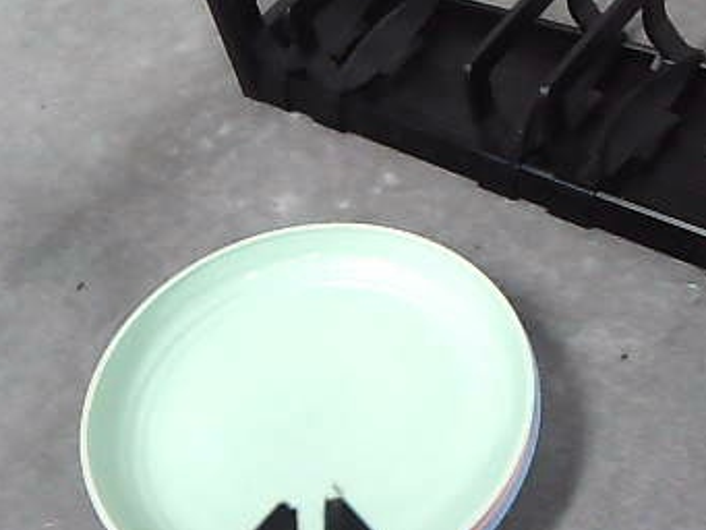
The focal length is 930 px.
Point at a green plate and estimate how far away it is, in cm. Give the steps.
Pixel: (311, 404)
Edges: (86, 495), (531, 349)
Apparent size = √((531 - 86)² + (495 - 349)²) = 468 px
Real size ≈ 20.5 cm
Distance = focal length × real size / apparent size = 930 × 20.5 / 468 = 40.7 cm
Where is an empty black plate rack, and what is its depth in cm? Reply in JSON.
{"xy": [603, 108], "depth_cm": 49.3}
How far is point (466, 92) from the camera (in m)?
0.475
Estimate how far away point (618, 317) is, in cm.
43.6
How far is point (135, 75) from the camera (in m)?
0.647
